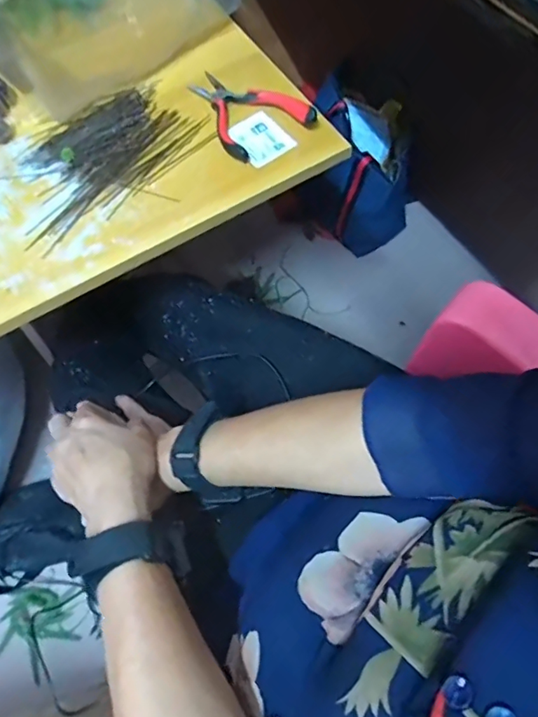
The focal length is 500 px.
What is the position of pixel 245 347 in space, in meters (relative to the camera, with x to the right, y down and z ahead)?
(-0.024, -0.011, 0.509)

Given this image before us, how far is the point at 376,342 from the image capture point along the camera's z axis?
97.9 centimetres

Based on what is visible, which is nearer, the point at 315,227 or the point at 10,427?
the point at 10,427

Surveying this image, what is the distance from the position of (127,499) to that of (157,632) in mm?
88

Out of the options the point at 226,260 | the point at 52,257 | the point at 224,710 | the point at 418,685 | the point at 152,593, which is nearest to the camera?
the point at 418,685

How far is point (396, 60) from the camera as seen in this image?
82.2 centimetres

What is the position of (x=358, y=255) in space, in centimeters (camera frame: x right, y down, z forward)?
(18.1, -20.8, 101.1)

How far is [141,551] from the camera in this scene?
323 millimetres

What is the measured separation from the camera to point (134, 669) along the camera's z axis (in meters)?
0.280

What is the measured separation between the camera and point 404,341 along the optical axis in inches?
38.31

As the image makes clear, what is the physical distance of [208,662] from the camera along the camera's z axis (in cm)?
30.2

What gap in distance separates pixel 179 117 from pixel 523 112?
481mm

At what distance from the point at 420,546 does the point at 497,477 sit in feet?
0.192

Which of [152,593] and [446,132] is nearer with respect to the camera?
[152,593]

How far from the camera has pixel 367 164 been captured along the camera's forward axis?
0.819 m

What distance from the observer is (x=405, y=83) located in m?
0.846

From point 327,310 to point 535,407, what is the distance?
751 mm

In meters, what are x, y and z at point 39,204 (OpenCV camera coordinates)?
(-0.215, -0.143, 0.469)

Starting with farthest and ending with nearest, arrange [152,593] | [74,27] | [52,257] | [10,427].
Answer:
[10,427] > [74,27] > [52,257] > [152,593]

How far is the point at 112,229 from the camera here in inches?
17.95

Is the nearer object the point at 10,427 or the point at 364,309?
the point at 10,427

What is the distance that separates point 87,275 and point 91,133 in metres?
0.164

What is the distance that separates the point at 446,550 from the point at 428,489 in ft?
0.126
